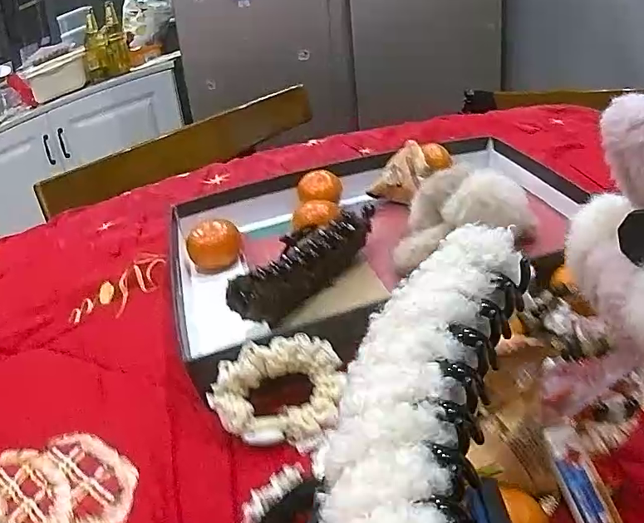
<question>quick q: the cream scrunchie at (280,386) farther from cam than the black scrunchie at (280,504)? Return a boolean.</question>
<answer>true</answer>
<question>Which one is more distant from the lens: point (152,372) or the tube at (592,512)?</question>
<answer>point (152,372)</answer>
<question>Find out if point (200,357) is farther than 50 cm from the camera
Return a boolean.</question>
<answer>false</answer>
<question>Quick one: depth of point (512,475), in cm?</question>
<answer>about 18.0 cm</answer>
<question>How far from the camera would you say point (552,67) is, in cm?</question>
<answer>about 125.9 cm</answer>
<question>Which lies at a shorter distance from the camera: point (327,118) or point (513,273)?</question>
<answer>point (513,273)</answer>
